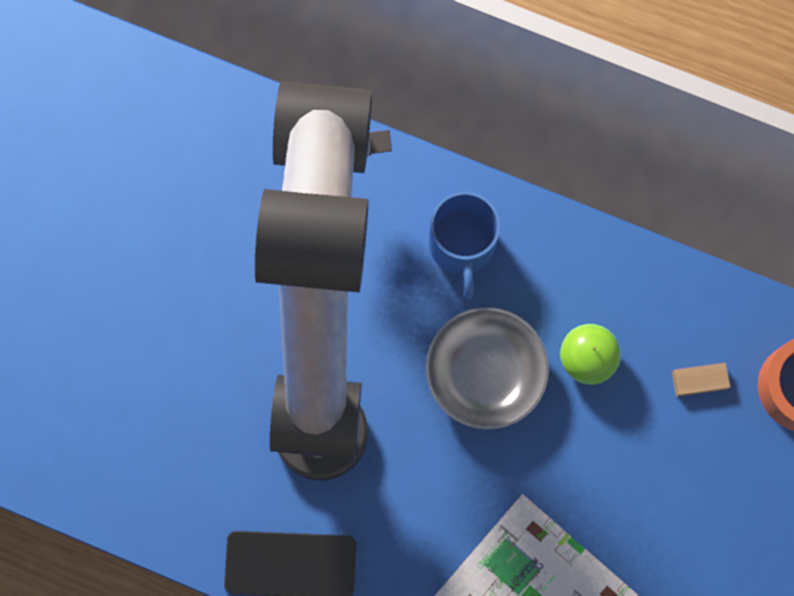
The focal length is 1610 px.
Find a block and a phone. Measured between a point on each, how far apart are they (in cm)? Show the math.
Block: at (701, 379), depth ~ 178.5 cm
Phone: at (290, 564), depth ~ 174.7 cm
Offset across the image ~ 49.6 cm
Depth offset = 178.5 - 174.7 = 3.8 cm
Distance = sqrt(offset across the image**2 + depth offset**2) = sqrt(49.6**2 + 3.8**2) = 49.7 cm
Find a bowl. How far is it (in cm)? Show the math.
Pixel: (486, 368)
Opposite edges: (426, 368), (548, 368)
Span in pixels = 548 - 426 = 122 px
Actual span ~ 13.5 cm
Depth = focal length * actual span / span in pixels = 1610 * 13.5 / 122 = 178.2 cm
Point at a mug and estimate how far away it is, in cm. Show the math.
Pixel: (463, 235)
Opposite edges: (445, 270), (481, 196)
Span in pixels = sqrt((481 - 445)**2 + (270 - 196)**2) = 82 px
Actual span ~ 9.4 cm
Depth = focal length * actual span / span in pixels = 1610 * 9.4 / 82 = 184.6 cm
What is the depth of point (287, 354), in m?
1.48
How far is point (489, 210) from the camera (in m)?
1.77
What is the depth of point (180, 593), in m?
2.38
